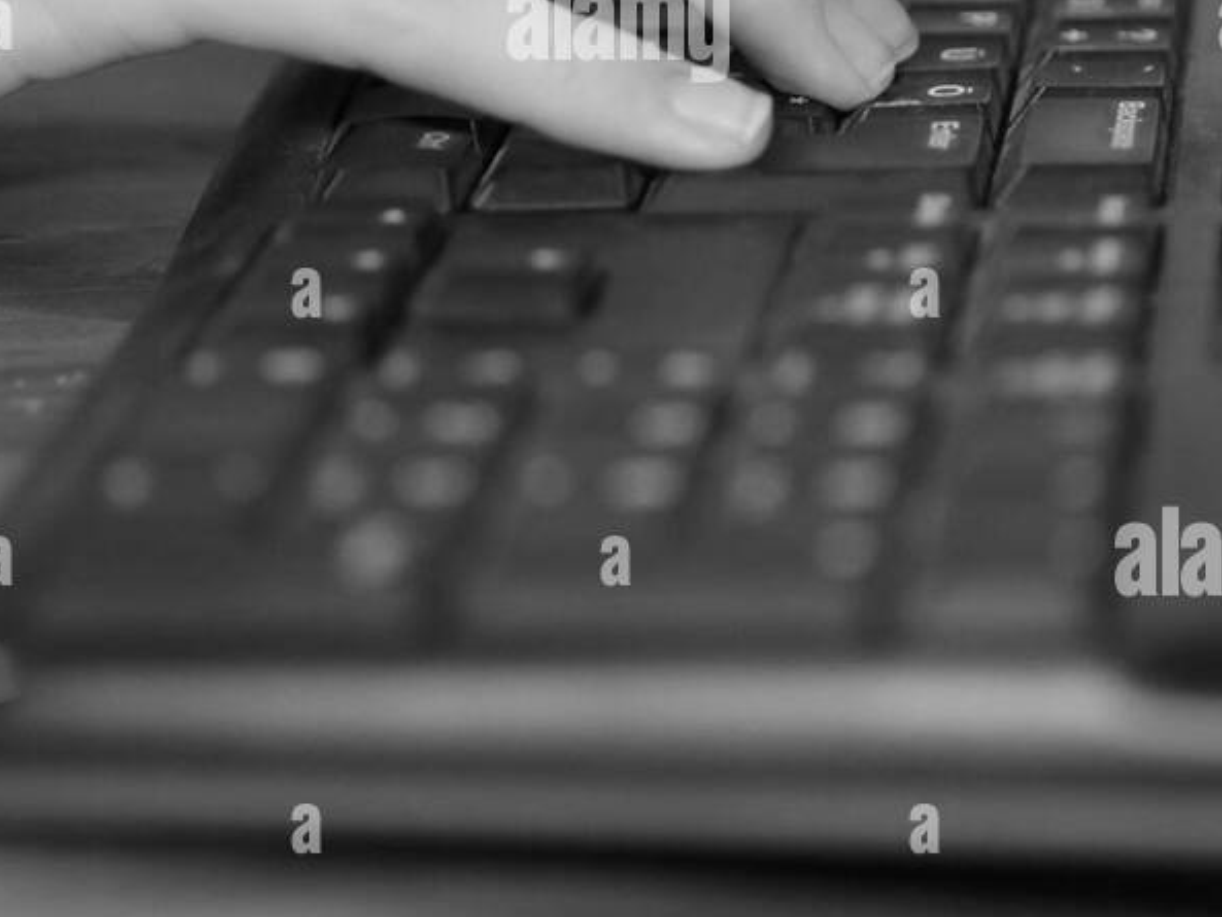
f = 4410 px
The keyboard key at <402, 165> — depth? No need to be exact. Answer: 0.53 m
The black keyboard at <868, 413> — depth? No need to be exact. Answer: 0.44 m
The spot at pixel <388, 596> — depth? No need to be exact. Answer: 0.42 m
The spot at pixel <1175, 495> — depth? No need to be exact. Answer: 0.43 m
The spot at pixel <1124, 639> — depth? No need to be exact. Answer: 0.41 m
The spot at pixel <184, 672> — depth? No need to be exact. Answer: 0.42 m
